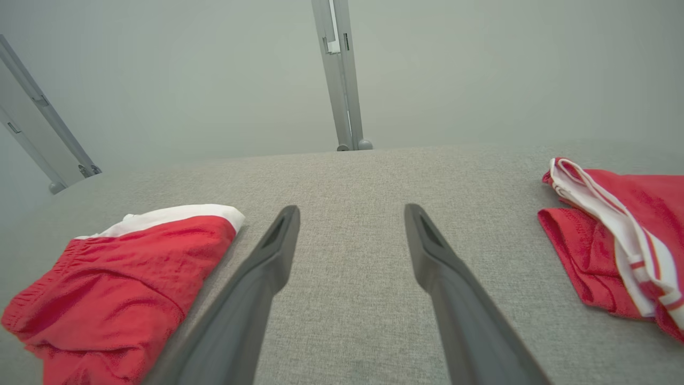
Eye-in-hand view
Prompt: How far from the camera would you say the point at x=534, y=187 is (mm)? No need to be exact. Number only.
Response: 272

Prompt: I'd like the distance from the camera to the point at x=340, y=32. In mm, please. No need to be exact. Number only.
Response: 557

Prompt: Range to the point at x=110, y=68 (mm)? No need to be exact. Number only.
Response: 693

